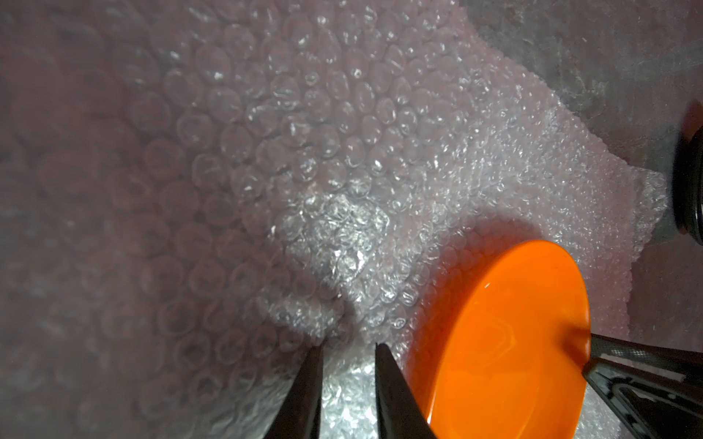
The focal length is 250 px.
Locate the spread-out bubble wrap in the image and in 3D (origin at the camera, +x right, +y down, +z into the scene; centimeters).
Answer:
(342,152), at (-0.3, -2.4, 9.9)

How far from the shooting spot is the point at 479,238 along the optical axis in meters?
0.14

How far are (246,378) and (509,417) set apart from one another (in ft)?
0.52

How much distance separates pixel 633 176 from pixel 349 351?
323 mm

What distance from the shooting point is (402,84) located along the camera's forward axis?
0.11 meters

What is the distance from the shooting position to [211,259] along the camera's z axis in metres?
0.08

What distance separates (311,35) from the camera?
9.1 cm

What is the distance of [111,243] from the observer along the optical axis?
0.224 ft

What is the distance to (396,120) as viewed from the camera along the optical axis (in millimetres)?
110

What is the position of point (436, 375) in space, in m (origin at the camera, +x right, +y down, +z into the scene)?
(0.038, 0.065, 0.107)

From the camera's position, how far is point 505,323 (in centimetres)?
13.6

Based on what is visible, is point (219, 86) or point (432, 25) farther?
point (432, 25)

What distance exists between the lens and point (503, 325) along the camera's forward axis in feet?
0.44

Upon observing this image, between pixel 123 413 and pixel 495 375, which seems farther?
pixel 495 375

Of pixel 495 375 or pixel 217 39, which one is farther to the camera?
pixel 495 375

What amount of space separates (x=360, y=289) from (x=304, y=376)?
1.53 inches

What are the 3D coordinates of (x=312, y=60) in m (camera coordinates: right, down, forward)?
(-0.014, -0.055, 0.091)

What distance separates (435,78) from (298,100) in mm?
70
